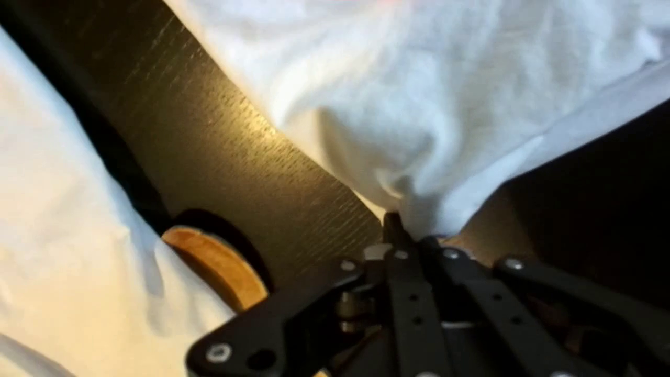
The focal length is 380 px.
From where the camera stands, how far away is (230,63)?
14.5cm

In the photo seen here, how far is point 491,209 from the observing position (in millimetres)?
217

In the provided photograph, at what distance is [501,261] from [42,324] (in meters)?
0.271

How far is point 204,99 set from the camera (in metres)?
0.193

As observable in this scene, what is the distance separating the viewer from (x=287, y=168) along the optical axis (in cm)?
21.1

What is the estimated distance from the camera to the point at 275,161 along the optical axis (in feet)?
0.684

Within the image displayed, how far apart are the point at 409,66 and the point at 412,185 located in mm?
43

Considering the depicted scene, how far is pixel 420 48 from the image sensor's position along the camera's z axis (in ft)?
0.452

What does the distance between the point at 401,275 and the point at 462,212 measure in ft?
0.148

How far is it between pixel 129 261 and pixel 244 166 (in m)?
0.083

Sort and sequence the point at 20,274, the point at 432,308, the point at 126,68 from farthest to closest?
the point at 20,274 → the point at 126,68 → the point at 432,308

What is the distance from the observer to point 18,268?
0.702 feet

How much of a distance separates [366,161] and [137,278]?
159 mm

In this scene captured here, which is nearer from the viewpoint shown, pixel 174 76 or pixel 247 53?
pixel 247 53

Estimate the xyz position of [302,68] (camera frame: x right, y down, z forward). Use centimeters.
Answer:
(-1.2, -4.4, 14.1)

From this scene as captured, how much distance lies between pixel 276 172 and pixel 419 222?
97 mm

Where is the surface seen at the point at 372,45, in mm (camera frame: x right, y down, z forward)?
(13, -52, 138)

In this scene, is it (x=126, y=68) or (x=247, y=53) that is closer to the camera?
(x=247, y=53)

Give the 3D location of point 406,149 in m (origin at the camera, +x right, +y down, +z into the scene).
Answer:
(0.025, -0.015, 0.139)

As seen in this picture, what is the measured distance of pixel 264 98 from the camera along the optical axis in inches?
5.78

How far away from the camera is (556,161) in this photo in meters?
0.200

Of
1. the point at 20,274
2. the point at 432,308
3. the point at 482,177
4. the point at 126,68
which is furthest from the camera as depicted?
the point at 20,274
